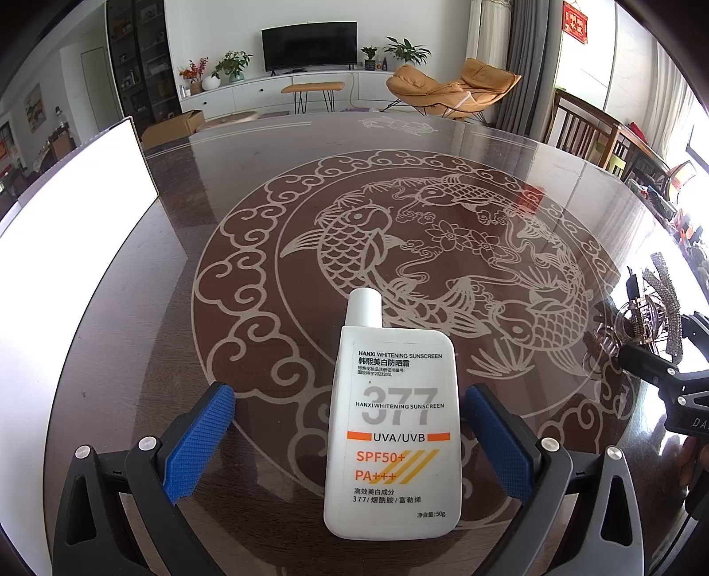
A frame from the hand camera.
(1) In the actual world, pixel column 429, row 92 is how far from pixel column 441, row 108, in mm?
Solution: Roughly 136 mm in a straight line.
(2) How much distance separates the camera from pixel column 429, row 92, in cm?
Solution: Pixel column 429, row 92 sits about 119.8 cm away.
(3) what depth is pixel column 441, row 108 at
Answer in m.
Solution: 1.287 m or so.
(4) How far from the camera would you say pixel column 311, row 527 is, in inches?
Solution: It's roughly 3.2 in from the lens.
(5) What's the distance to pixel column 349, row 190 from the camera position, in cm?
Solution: The depth is 21.3 cm.
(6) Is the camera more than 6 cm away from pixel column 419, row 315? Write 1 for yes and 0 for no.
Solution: 1
